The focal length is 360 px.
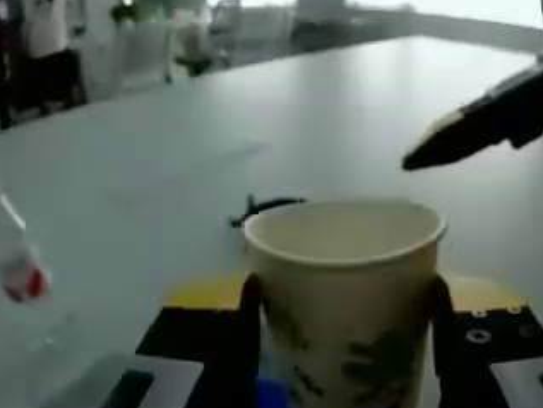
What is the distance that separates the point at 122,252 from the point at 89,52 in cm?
264.1

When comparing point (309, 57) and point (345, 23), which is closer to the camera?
point (309, 57)

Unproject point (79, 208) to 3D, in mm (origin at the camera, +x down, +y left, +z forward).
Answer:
(21, 290, 496)

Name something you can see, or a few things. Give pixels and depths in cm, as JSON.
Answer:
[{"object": "white bench", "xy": [175, 184], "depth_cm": 54.5}]

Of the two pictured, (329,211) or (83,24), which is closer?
(329,211)

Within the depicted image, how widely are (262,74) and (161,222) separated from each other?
31.47 inches

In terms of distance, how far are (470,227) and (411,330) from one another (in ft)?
1.17

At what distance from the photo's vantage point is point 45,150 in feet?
2.26

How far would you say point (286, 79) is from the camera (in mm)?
1059

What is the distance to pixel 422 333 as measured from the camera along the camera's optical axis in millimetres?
104

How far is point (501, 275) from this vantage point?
31.8cm

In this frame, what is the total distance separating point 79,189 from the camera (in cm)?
54.3

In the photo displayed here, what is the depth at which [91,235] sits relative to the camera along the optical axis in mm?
438

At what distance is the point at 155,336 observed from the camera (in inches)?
3.33

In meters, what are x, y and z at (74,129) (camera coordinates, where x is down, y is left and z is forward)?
(-0.150, 0.490, 0.787)

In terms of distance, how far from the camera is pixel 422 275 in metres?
0.09

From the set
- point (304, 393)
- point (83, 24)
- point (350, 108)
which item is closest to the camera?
point (304, 393)

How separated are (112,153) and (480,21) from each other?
7.207 ft
